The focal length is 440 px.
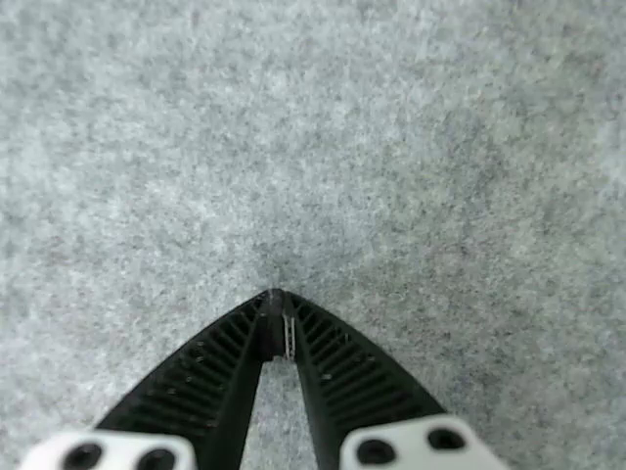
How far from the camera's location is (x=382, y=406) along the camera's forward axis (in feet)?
0.28

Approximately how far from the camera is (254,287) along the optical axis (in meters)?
0.15

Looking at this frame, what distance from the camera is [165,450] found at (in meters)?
0.07

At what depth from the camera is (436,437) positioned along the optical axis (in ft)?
0.24

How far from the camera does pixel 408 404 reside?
3.34 inches

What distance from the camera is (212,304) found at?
15.1cm

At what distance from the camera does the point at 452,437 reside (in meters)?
0.07
